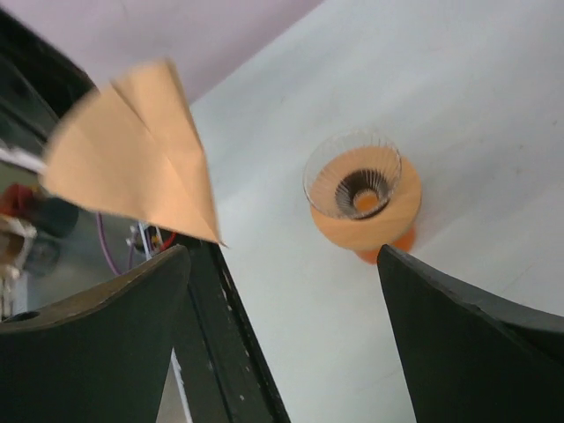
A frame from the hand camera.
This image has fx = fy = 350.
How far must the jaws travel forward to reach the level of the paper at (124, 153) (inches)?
2.6in.
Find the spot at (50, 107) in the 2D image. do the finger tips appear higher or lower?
Lower.
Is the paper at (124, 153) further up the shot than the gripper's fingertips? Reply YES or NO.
YES.
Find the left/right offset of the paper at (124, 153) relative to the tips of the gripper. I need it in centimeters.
8.9cm left.
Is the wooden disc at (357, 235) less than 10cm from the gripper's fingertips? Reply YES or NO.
NO.
